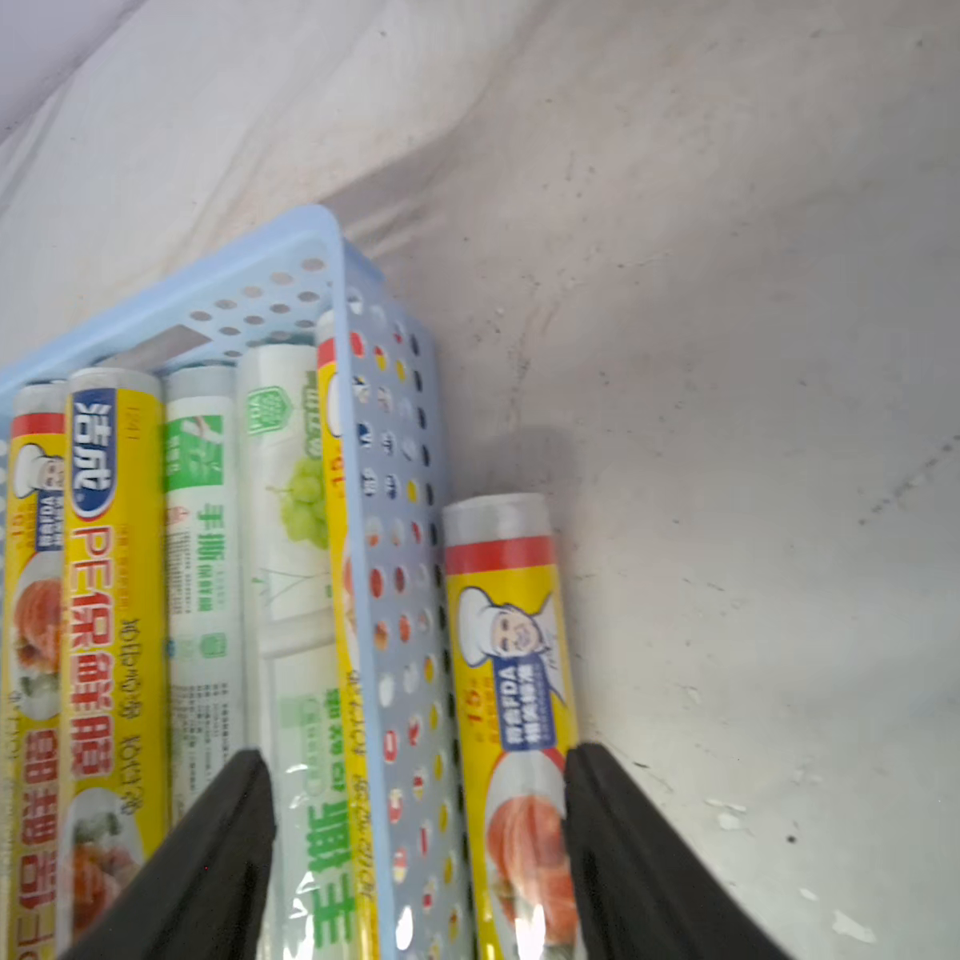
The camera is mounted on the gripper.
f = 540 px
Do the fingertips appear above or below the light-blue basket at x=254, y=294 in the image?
below
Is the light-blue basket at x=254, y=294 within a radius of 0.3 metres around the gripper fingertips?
yes
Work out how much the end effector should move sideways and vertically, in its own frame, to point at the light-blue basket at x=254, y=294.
0.066 metres left / 0.050 metres up
